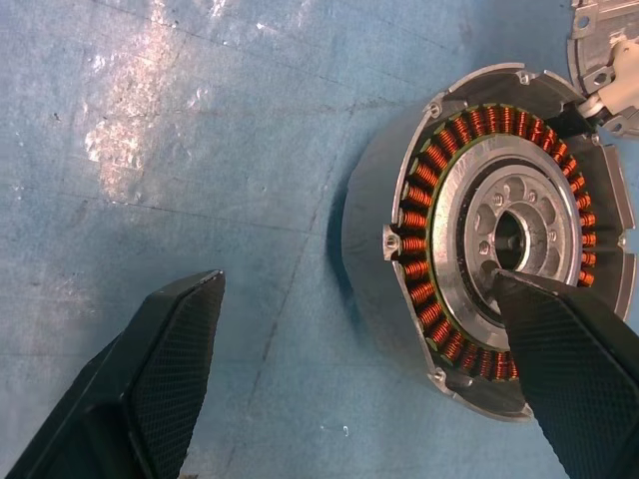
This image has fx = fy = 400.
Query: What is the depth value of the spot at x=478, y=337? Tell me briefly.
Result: 106 millimeters, roughly.
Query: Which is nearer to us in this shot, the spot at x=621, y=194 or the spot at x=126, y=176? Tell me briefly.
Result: It looks like the spot at x=126, y=176 is nearer.
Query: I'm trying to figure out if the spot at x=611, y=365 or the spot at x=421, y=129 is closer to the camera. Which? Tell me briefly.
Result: I'd say the spot at x=611, y=365.
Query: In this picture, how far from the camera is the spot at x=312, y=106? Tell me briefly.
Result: Maybe 116 millimeters.
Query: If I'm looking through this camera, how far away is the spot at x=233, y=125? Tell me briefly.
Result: Approximately 107 millimeters.
